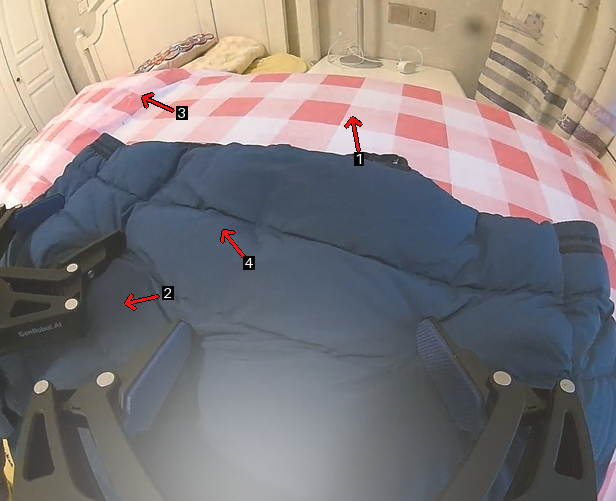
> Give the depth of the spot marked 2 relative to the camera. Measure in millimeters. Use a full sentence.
The depth of the spot marked 2 is 112 mm.
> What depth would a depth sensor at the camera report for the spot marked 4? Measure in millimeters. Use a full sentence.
The spot marked 4 is at a depth of 121 mm.
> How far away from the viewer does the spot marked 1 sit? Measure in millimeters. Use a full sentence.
The camera depth at the spot marked 1 is 270 mm.
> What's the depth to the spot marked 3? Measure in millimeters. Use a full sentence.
The spot marked 3 lies at roughly 355 mm from the camera.
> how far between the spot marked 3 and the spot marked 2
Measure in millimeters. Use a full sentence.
The distance separating the spot marked 3 and the spot marked 2 is roughly 433 mm.
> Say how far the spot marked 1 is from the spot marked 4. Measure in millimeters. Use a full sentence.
The distance separating the spot marked 1 and the spot marked 4 is roughly 221 mm.
